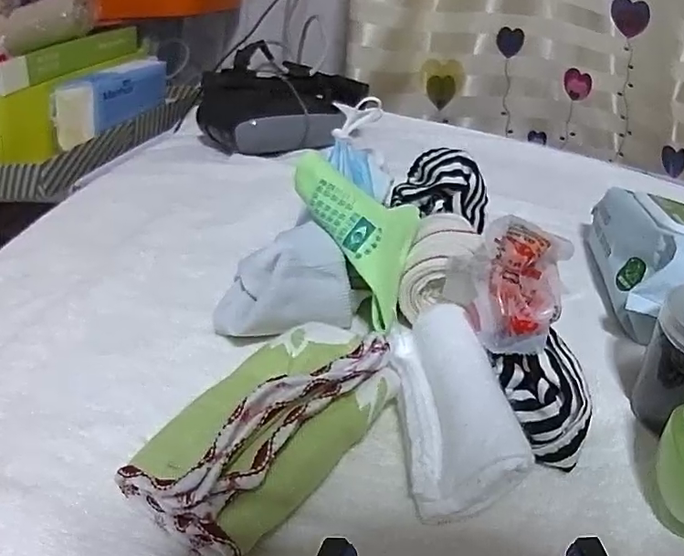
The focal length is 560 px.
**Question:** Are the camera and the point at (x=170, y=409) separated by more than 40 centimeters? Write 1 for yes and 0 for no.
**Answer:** 0

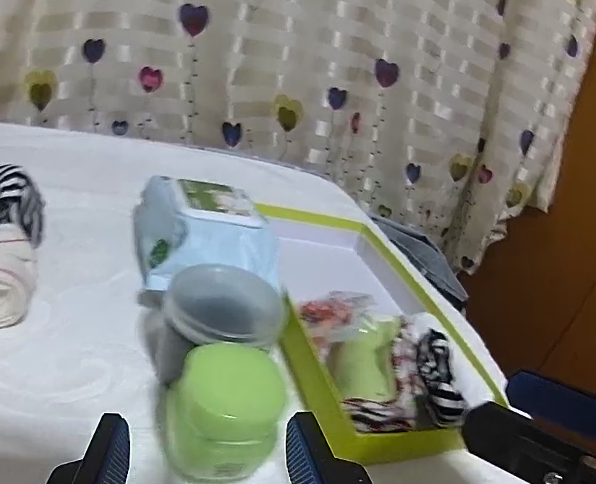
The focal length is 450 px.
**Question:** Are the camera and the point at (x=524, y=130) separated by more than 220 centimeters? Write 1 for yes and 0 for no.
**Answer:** 0

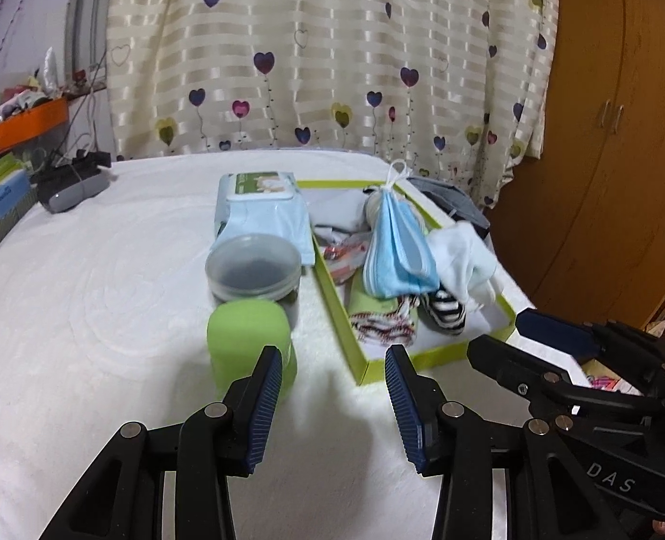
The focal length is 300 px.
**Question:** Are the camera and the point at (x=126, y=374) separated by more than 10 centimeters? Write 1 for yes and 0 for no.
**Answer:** 1

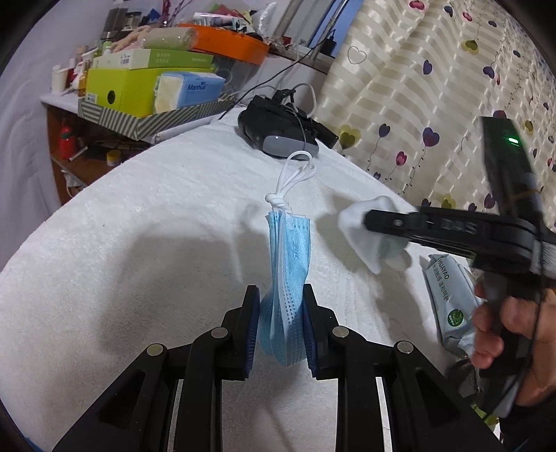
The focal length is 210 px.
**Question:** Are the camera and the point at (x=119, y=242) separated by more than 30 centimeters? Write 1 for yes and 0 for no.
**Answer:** 0

